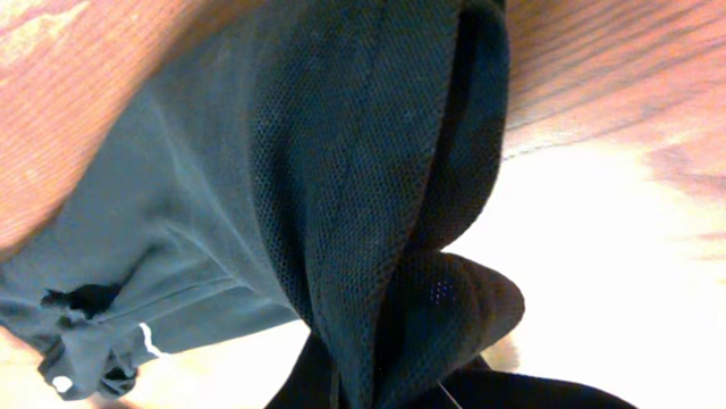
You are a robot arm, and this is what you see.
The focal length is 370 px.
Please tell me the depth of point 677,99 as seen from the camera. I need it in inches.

About 5.8 in.

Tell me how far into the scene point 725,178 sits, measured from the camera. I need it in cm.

About 15.8 cm.

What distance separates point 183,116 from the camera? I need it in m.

About 0.190 m.

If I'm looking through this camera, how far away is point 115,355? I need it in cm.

About 37.9 cm.

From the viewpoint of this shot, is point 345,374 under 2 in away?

Nope.

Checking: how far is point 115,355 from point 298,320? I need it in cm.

About 23.1 cm.

